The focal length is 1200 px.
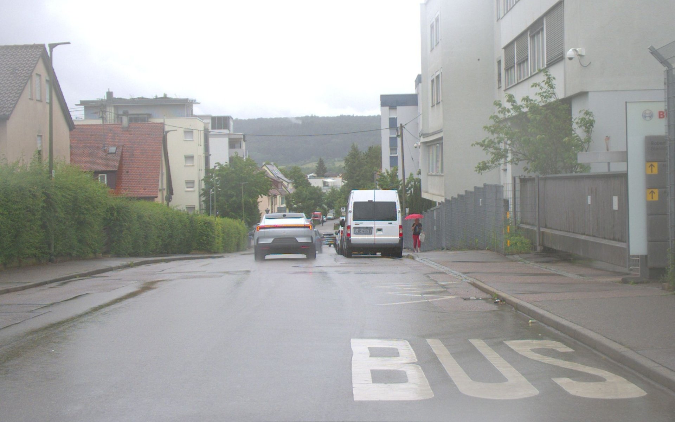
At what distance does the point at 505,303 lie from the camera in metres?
18.6

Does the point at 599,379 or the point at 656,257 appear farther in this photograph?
the point at 656,257

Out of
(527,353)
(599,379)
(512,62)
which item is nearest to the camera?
(599,379)

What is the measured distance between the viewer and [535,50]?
1987 inches

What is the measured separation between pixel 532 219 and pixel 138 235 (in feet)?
51.0

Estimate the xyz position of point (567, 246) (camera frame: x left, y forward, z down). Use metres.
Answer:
(-6.32, 32.75, 1.07)

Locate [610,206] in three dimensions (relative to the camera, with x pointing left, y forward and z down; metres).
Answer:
(-6.46, 28.25, 0.00)

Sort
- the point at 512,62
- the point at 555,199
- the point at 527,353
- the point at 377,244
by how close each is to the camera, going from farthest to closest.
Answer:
the point at 512,62 → the point at 377,244 → the point at 555,199 → the point at 527,353

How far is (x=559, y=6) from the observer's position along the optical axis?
43.4m

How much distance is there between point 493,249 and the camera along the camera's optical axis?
3951cm

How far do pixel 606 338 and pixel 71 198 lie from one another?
23.7m

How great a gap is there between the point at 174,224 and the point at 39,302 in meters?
35.9

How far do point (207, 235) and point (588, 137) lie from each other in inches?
1265

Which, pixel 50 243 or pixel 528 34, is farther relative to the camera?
pixel 528 34

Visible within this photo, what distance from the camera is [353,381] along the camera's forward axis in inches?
398

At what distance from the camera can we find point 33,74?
48173mm

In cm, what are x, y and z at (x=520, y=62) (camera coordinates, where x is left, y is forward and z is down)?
(-861, 5602, -667)

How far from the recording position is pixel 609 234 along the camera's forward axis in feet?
92.6

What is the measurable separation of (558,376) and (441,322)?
488 centimetres

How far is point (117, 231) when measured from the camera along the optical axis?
45.4 meters

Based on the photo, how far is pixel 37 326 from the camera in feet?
49.8

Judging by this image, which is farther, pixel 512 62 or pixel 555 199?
pixel 512 62

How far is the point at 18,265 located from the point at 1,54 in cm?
2280
